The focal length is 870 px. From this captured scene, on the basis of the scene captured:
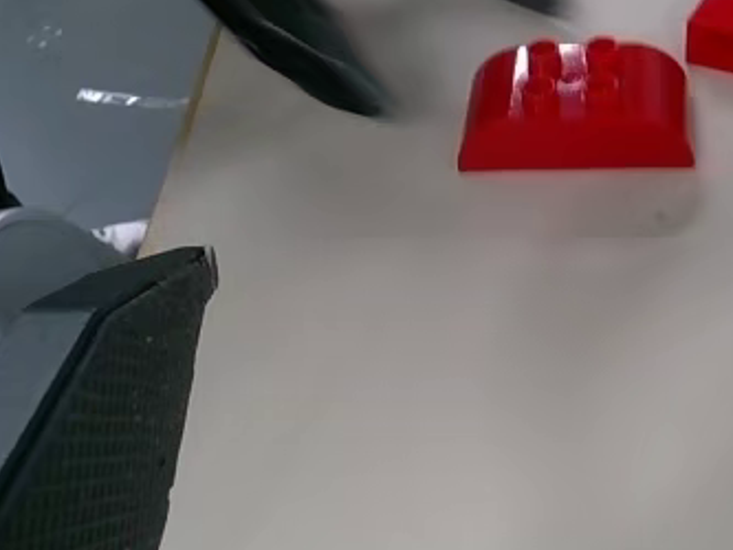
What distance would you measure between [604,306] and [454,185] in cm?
5.7

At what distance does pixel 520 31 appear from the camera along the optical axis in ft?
0.89

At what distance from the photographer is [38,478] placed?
0.216ft

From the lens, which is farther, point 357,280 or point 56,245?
point 56,245

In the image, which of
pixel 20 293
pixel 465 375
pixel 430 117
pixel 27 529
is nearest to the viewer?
pixel 27 529

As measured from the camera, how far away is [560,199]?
0.742ft

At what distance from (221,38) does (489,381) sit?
0.533 feet

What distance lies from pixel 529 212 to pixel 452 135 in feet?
0.13

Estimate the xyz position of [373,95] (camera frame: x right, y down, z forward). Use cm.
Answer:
(0.2, -4.9, 23.7)

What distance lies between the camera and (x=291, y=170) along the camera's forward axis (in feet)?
0.83

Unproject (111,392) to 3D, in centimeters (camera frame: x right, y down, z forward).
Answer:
(-2.1, 1.0, 7.7)

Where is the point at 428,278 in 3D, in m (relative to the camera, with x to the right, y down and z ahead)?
(0.016, 0.001, 0.221)

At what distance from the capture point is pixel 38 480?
0.07 meters

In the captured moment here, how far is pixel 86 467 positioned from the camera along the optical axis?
2.87 inches

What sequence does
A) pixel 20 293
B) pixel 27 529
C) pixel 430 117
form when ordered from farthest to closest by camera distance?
1. pixel 20 293
2. pixel 430 117
3. pixel 27 529

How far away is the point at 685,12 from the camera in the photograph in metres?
0.26

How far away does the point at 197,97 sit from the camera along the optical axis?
28.2 centimetres

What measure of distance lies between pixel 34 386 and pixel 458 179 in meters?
0.18

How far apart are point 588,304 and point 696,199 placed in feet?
0.14

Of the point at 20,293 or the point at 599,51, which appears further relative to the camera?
the point at 20,293

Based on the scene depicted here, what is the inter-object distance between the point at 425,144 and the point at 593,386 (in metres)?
0.09

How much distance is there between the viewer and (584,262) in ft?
0.70

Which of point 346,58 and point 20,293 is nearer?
point 346,58
